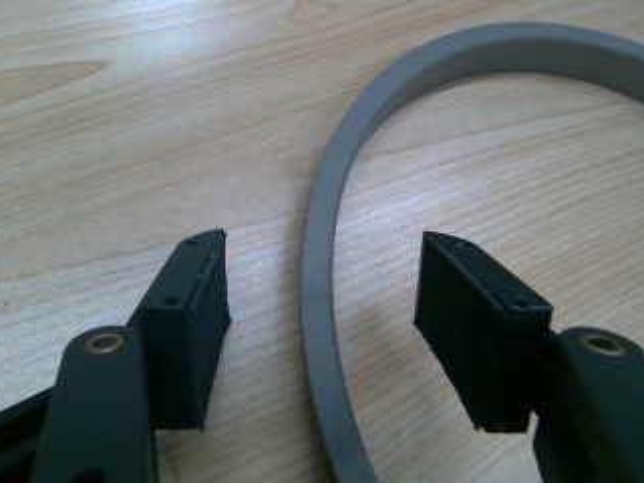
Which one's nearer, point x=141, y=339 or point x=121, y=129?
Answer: point x=141, y=339
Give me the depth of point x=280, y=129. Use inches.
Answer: ~5.3 inches
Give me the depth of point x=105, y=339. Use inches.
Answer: ~2.6 inches
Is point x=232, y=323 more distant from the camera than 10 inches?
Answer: no
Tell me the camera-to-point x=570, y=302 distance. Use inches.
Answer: ~5.3 inches
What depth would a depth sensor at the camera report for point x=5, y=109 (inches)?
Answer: ~4.5 inches
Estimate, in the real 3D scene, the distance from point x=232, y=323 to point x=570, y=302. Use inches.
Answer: ~3.9 inches
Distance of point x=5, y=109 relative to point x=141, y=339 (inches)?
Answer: ~3.6 inches
